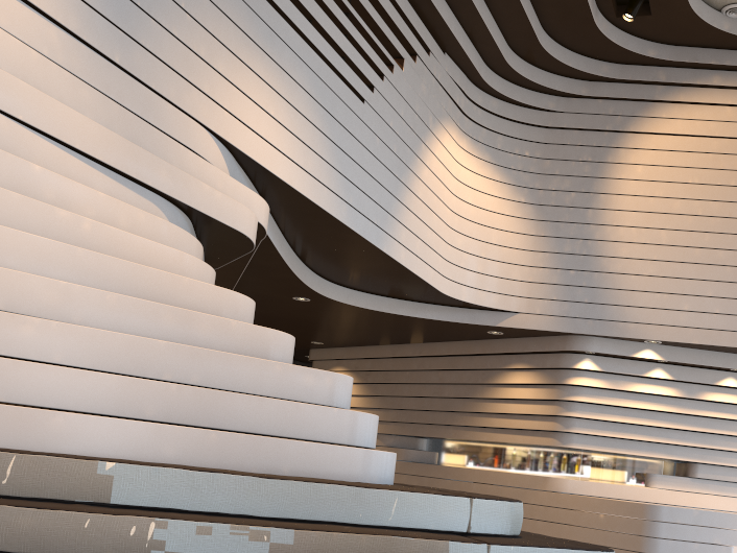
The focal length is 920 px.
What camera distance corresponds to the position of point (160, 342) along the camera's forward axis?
3.99m

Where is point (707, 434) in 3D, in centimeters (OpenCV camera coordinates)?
(403, 187, 1072)

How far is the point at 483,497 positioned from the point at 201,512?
1.31 m

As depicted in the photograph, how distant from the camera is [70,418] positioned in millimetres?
3553

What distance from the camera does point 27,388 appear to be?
3.59 meters

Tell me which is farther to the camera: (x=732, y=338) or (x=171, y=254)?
(x=732, y=338)

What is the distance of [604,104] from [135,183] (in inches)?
279

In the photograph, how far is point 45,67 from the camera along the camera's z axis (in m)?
4.43

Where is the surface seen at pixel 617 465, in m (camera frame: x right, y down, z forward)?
(3.07, 2.32, 11.08)

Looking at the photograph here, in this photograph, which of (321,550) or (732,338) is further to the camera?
(732,338)

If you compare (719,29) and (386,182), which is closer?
(386,182)

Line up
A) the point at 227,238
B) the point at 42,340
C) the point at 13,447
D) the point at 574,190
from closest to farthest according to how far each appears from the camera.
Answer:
1. the point at 13,447
2. the point at 42,340
3. the point at 227,238
4. the point at 574,190

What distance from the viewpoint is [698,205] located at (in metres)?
10.3

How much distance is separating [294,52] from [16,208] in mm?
3132

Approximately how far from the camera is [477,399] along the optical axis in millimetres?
11734

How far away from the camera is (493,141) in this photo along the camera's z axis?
417 inches

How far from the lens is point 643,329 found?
33.2 feet

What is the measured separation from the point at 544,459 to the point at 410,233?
13.4 ft

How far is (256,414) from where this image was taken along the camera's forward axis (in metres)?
4.14

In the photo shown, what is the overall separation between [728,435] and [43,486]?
30.9 ft

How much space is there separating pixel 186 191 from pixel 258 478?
2.18 meters

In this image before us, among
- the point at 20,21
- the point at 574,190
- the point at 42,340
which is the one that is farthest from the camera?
the point at 574,190

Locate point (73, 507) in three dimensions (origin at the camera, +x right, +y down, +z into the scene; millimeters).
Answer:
(-1058, 826, 3245)
